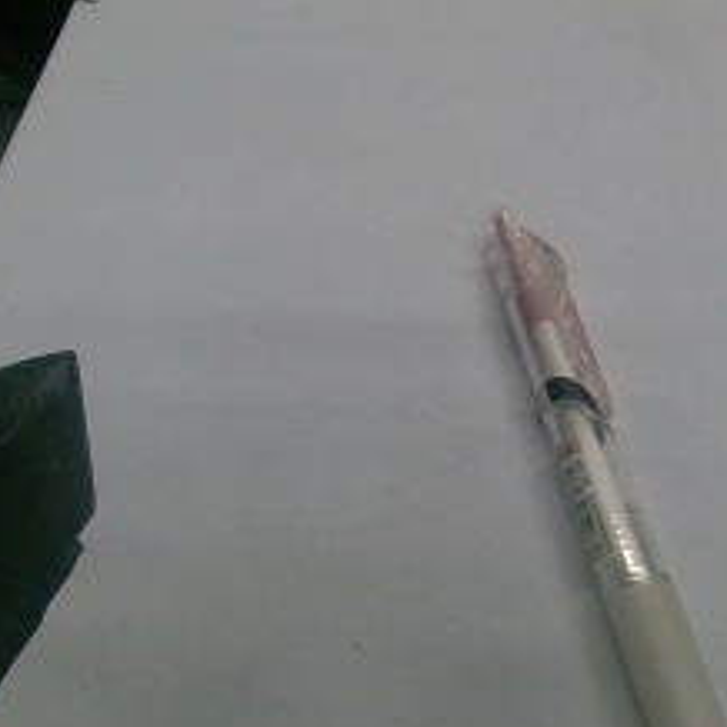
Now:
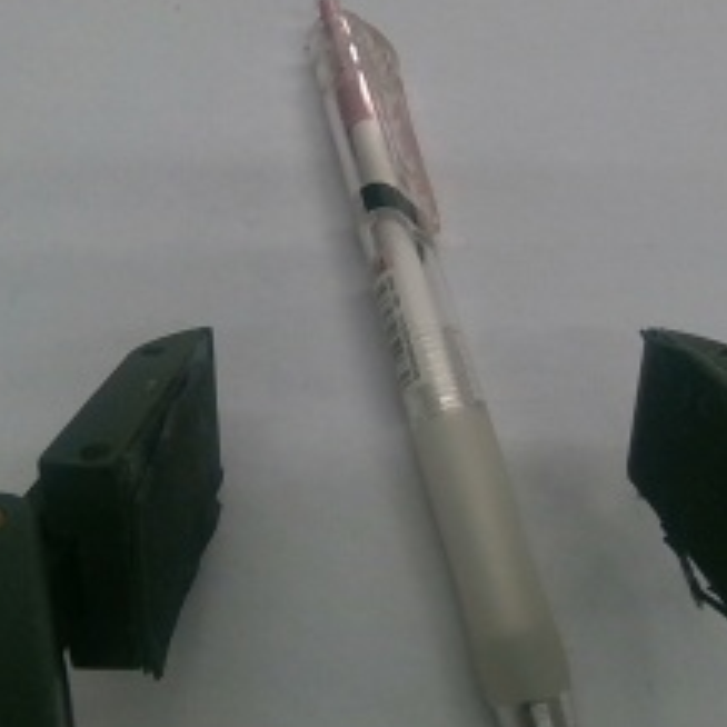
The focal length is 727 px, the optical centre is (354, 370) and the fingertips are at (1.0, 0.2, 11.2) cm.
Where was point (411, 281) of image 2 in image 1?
[597, 465]
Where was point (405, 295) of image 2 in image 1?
[593, 477]
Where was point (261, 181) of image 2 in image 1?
[452, 369]
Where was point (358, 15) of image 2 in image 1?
[530, 230]
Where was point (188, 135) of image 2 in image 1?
[387, 327]
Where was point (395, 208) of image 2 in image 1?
[576, 399]
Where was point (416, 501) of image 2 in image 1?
[610, 660]
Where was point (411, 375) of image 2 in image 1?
[603, 548]
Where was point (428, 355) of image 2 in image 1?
[617, 530]
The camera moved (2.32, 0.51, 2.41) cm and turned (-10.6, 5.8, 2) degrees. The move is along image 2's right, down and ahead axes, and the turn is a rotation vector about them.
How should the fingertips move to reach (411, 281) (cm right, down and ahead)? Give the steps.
Match in image 1: (597, 465)
Lens distortion: small
Corrected for the turn = (597, 465) rotated by (10.6, -5.8, -2) degrees = (517, 322)
Shift in x = 517 − 411 = 106 px
Pixels from centre = 517 − 354 = 163 px
Depth = (focal length × move right − pixels from centre × move ahead) ÷ shift = (727 × 2.32 − 163 × 2.41) ÷ 106 = (1686.64 − 392.83) ÷ 106 = 1293.81 ÷ 106 = 12.2 cm
Right of the camera = (x − centre x) × depth ÷ focal length = (411 − 354) × 12.2 ÷ 727 = 1.0 cm
Down from the camera = (y − centre y) × depth ÷ focal length = (281 − 370) × 12.2 ÷ 727 = -1.5 cm
Offset = (right, down, depth) − fingertips = (1.0, -1.5, 12.2) − (1.0, 0.2, 11.2) = (0.0, -1.7, 1.0) cm
Between the fingers? no
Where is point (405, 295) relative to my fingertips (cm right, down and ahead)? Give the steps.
Match in image 1: (593, 477)
Lens distortion: small
Corrected for the turn = (593, 477) rotated by (10.6, -5.8, -2) degrees = (513, 334)
Shift in x = 513 − 405 = 108 px
Pixels from centre = 513 − 354 = 159 px
Depth = (focal length × move right − pixels from centre × move ahead) ÷ shift = (727 × 2.32 − 159 × 2.41) ÷ 108 = (1686.64 − 383.19) ÷ 108 = 1303.45 ÷ 108 = 12.1 cm
Right of the camera = (x − centre x) × depth ÷ focal length = (405 − 354) × 12.1 ÷ 727 = 0.8 cm
Down from the camera = (y − centre y) × depth ÷ focal length = (295 − 370) × 12.1 ÷ 727 = -1.2 cm
Offset = (right, down, depth) − fingertips = (0.8, -1.2, 12.1) − (1.0, 0.2, 11.2) = (-0.2, -1.4, 0.9) cm
Between the fingers? maybe
